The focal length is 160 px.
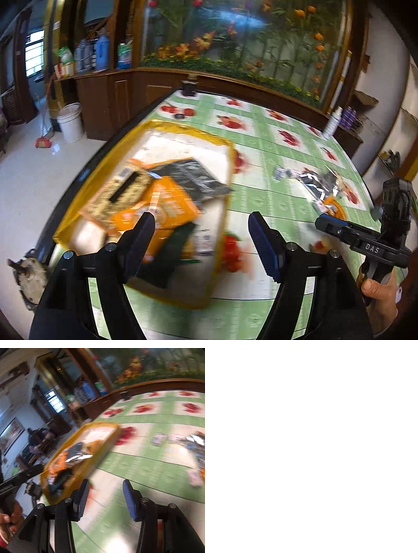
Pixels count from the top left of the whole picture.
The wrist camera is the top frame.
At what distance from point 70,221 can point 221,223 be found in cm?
19.8

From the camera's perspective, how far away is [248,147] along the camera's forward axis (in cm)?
37.8

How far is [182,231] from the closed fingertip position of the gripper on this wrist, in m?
0.060

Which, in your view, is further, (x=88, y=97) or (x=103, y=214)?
(x=88, y=97)

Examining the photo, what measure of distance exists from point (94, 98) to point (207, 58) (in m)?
1.077

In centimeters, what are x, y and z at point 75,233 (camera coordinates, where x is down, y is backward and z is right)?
(8.2, -15.2, -16.4)

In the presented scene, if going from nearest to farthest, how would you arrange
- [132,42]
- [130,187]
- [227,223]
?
[130,187] → [227,223] → [132,42]

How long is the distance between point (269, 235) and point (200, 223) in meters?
0.143

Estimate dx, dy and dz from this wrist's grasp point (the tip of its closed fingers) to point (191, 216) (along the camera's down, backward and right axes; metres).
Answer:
(0.013, -0.034, -0.009)

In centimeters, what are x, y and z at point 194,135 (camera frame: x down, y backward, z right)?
(-7.5, -32.8, -1.4)

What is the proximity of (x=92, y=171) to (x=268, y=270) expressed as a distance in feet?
0.975

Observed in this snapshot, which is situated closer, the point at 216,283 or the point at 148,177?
the point at 216,283

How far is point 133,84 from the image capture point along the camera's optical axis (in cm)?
120.1

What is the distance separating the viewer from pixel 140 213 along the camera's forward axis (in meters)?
0.163

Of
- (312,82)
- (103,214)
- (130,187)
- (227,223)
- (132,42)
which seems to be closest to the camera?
(103,214)

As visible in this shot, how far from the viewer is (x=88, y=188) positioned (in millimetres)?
177

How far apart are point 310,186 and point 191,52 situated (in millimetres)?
1275

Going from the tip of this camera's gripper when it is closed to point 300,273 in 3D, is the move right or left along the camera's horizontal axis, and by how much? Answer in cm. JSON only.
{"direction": "right", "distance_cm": 4.4}

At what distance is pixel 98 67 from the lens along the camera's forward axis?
1048mm

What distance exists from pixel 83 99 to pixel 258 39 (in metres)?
1.675

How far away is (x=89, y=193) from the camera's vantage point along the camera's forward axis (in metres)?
0.178

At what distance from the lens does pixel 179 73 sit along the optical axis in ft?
3.675

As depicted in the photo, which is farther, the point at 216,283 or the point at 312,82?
the point at 312,82

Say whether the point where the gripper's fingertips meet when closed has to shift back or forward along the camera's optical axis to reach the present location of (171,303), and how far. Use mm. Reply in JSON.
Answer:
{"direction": "back", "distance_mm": 21}

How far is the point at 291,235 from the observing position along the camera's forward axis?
21.9 cm

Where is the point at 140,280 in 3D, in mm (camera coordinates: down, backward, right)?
(109, -126, -61)

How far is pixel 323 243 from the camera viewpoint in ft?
0.681
